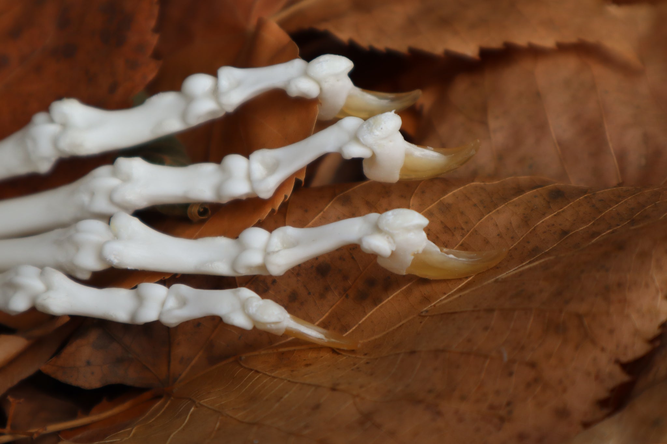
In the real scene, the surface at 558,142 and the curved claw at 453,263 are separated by 4.2 centimeters, point to point.
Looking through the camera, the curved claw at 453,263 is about 10.6 centimeters away.
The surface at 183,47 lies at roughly 13.4 centimeters from the camera.
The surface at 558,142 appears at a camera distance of 13.4 centimeters.
